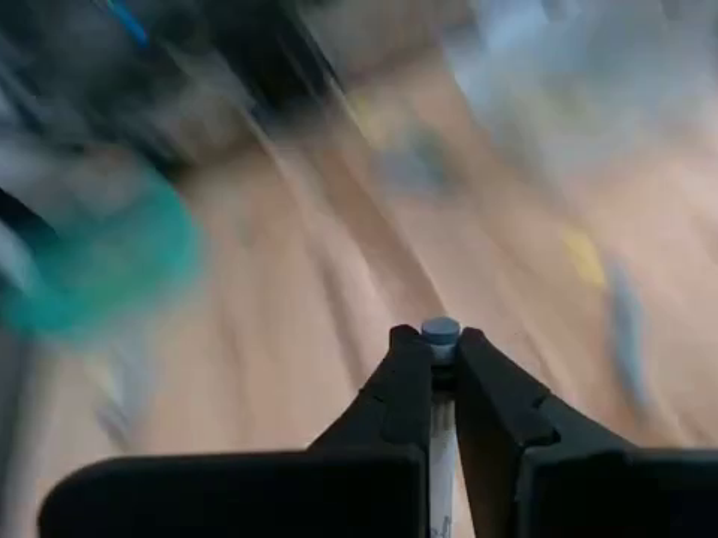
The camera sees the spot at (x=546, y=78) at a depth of 460 mm.
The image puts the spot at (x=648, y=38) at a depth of 417 mm.
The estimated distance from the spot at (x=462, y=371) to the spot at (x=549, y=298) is 272 mm.
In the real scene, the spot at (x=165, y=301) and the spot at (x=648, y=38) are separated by 530 mm, point to point.
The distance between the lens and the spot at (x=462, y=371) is 85 mm.
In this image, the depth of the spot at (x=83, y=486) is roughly 36 mm.
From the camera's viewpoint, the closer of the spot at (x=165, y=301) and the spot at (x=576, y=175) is the spot at (x=576, y=175).
